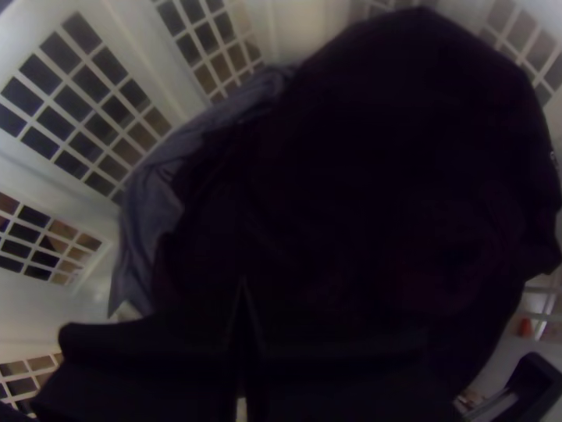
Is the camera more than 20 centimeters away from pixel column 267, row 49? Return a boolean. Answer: true
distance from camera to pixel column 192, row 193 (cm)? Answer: Close to 19.7 centimeters.
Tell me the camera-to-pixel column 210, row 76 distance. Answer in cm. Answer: Roughly 24.1 centimeters.
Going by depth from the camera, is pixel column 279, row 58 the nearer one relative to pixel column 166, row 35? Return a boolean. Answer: false
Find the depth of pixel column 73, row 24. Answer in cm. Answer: It's roughly 10.7 centimeters from the lens.
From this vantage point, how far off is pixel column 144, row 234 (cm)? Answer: Looks like 24.9 centimeters.
